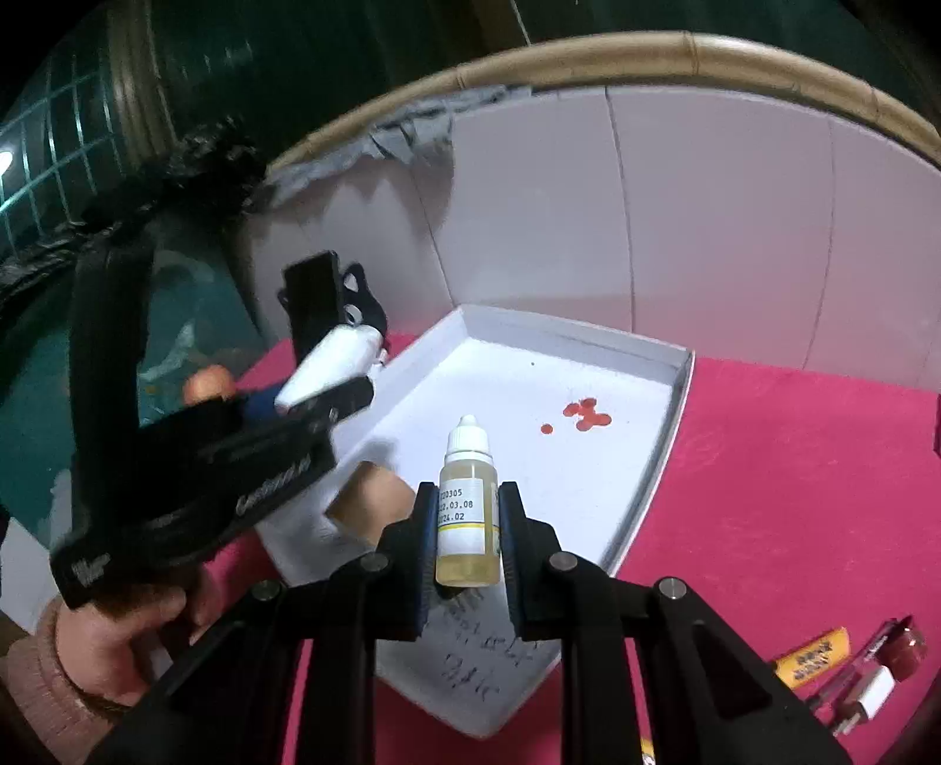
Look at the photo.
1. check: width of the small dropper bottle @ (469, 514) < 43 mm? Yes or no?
yes
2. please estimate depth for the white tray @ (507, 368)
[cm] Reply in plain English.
The depth of the white tray @ (507, 368) is 35.6 cm.
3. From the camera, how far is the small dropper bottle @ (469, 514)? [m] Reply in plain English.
The small dropper bottle @ (469, 514) has a depth from the camera of 0.102 m.
